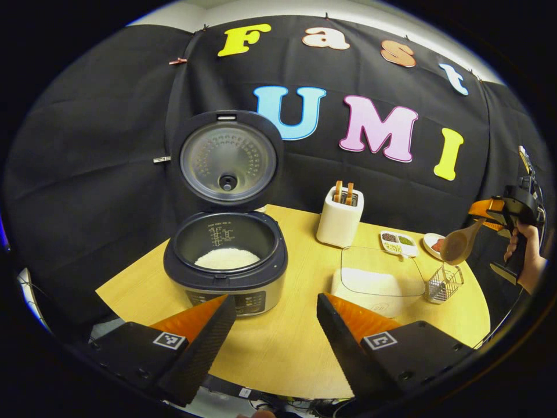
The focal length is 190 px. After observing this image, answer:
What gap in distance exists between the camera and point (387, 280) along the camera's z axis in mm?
412

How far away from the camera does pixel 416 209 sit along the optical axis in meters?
0.750

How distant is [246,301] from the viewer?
26.5 cm

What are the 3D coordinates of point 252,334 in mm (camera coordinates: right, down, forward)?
(-53, 284, 289)

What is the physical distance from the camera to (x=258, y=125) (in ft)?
1.039

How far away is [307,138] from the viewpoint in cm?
76.1

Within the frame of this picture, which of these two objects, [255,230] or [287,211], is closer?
[255,230]

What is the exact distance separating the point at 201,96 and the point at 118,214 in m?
0.802

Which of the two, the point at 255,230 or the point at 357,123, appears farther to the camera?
the point at 357,123

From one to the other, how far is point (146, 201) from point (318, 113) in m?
0.983

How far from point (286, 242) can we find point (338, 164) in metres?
0.454

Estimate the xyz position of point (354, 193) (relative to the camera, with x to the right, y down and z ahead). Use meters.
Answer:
(0.265, -0.064, 0.604)

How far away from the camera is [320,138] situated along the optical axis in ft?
2.459

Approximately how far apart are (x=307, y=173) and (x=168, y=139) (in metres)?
0.780

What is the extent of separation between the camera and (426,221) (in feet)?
2.477

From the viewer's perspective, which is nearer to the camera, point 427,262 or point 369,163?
point 427,262

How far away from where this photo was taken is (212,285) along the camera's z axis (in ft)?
0.789
